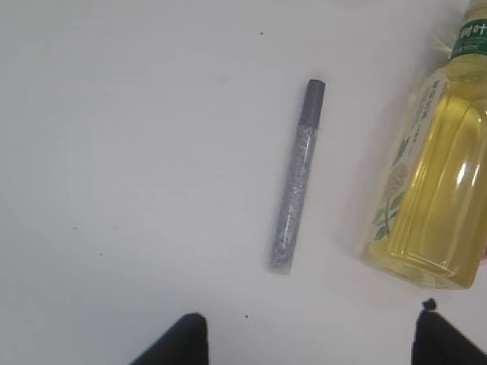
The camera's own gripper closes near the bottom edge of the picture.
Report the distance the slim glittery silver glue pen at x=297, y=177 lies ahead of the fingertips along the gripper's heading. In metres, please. 0.195 m
